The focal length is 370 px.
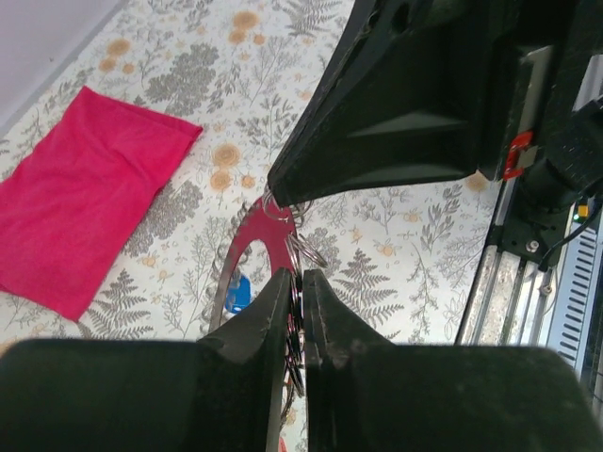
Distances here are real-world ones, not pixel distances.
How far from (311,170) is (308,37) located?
1.833ft

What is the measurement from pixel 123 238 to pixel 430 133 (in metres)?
0.438

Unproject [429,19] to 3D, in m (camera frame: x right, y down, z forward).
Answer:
(0.035, -0.059, 0.101)

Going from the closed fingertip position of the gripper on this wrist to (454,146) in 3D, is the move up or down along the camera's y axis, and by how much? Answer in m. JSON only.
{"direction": "up", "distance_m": 0.051}

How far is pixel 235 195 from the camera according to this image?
0.500 m

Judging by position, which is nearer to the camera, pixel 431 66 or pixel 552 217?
pixel 431 66

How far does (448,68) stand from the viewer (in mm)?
125

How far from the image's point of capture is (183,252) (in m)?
0.470

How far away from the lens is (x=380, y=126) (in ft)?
0.438

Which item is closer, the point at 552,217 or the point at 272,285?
the point at 272,285

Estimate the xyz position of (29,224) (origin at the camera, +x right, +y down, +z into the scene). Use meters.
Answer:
(-0.356, -0.008, 0.469)

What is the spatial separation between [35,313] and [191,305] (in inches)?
7.69

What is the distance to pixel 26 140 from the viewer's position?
0.548 m

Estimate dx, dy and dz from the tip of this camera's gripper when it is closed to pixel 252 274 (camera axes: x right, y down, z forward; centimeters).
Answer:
(-6.1, 3.6, 30.7)

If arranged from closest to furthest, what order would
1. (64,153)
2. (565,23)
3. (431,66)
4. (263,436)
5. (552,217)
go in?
1. (263,436)
2. (565,23)
3. (431,66)
4. (552,217)
5. (64,153)

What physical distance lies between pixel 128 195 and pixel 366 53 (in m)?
0.447

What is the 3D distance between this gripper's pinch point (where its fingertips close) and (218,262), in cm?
33.2

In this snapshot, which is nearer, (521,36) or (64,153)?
(521,36)

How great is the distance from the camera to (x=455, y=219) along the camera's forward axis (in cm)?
47.6

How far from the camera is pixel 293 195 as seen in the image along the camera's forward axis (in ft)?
0.491

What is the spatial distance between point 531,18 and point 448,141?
48mm

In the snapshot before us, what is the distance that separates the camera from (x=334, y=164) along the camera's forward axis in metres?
0.143

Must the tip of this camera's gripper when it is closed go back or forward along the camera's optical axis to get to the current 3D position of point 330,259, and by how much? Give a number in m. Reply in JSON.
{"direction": "forward", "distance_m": 0.312}

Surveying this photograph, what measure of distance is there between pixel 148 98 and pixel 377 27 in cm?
55.0

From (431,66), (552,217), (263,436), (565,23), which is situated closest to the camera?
(263,436)

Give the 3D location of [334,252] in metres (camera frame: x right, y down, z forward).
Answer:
(0.039, 0.028, 0.464)

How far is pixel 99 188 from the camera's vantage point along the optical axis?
492 millimetres
